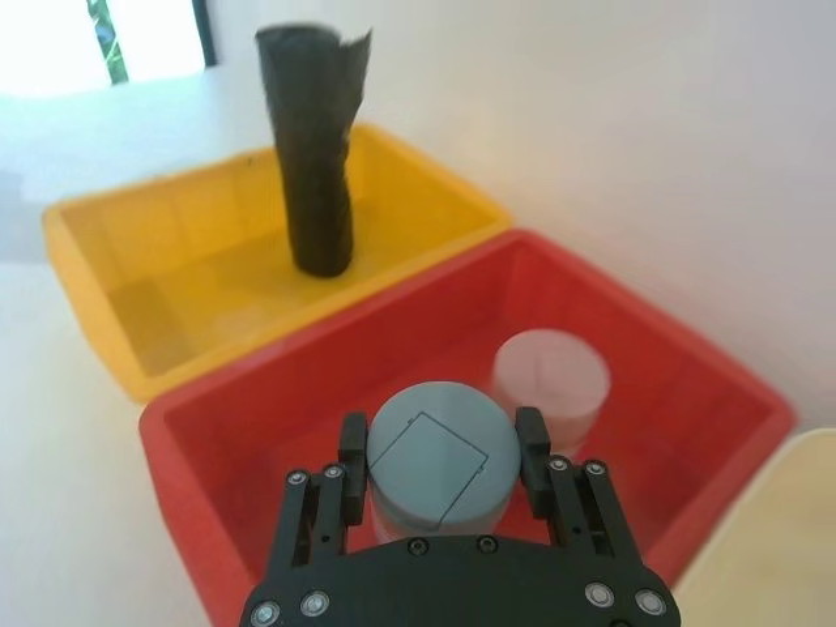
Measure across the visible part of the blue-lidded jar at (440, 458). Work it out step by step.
Actual span: about 4.6 cm
Edges: (369, 462), (519, 454)
Span in the image = sqrt((519 - 369)^2 + (462 - 454)^2) = 150 px
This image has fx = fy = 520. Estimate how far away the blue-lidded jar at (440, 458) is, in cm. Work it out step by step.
Depth = focal length * actual span / span in the image = 520 * 4.6 / 150 = 15.9 cm
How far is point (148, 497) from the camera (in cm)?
26.1
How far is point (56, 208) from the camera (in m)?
0.314
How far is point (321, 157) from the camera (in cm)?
31.7
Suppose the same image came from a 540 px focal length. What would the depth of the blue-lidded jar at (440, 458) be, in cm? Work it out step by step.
Depth = focal length * actual span / span in the image = 540 * 4.6 / 150 = 16.6 cm
